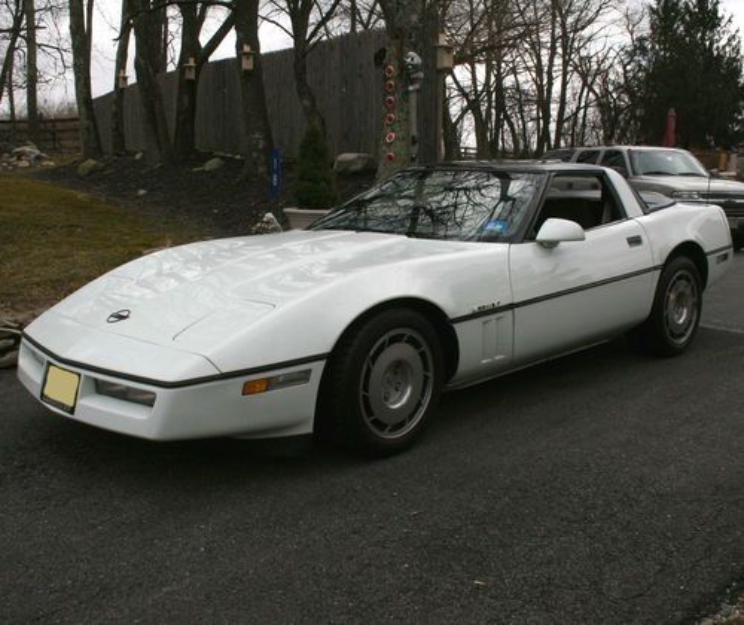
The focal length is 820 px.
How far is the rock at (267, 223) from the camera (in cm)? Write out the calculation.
Edges: (251, 228), (282, 228)
Real size ≈ 38.8 cm
Size in the image = 282 - 251 = 31 px
Depth = focal length · real size / size in the image = 820 · 38.8 / 31 = 1026.3 cm
